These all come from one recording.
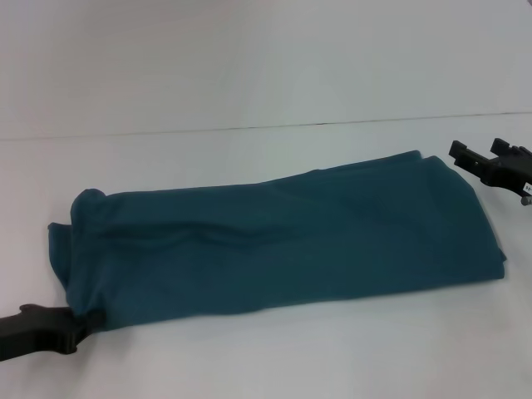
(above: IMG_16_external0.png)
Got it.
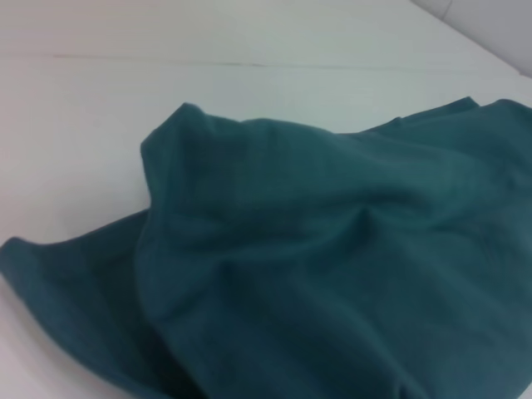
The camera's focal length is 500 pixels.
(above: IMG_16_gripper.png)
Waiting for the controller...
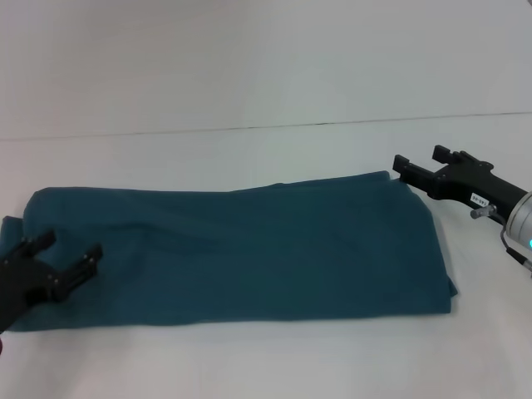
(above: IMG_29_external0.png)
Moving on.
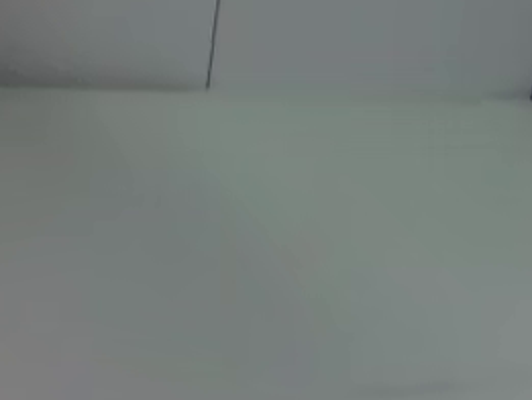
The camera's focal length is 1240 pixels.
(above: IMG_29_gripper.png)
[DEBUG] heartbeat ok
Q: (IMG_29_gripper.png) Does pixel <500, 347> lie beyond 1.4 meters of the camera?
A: no
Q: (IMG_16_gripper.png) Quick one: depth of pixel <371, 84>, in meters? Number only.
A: 0.549
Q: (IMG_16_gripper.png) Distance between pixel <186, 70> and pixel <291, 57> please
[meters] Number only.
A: 0.149
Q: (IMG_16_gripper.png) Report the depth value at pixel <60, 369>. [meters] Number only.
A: 0.191
